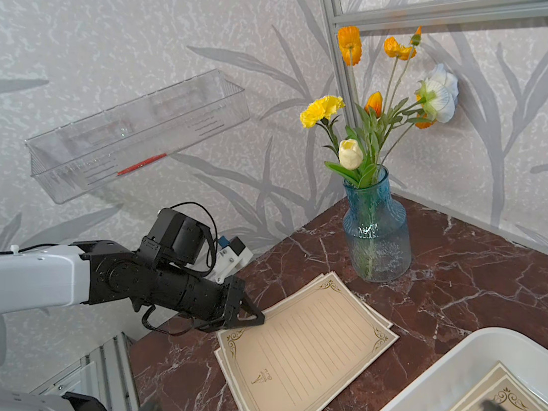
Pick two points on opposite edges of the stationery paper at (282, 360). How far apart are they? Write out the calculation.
Physical size ≈ 26.0 cm
Edges: (239, 398), (355, 296)
Size in the image = √((355 − 239)² + (398 − 296)²) = 154 px
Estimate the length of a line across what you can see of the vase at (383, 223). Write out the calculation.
Physical size ≈ 11.5 cm
Edges: (345, 232), (406, 219)
Size in the image = √((406 − 345)² + (232 − 219)²) = 62 px
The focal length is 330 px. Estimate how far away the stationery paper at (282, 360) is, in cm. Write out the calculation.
Distance from the camera = focal length × physical size ÷ size in the image = 330 × 26.0 ÷ 154 = 55.7 cm
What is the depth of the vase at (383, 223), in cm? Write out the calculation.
Distance from the camera = focal length × physical size ÷ size in the image = 330 × 11.5 ÷ 62 = 61.2 cm
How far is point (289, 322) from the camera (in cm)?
64.5
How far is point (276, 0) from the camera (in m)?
0.709
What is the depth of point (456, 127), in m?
0.682
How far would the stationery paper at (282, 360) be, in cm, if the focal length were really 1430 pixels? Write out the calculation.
Distance from the camera = focal length × physical size ÷ size in the image = 1430 × 26.0 ÷ 154 = 241.4 cm
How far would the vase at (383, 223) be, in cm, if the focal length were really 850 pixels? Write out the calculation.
Distance from the camera = focal length × physical size ÷ size in the image = 850 × 11.5 ÷ 62 = 157.7 cm
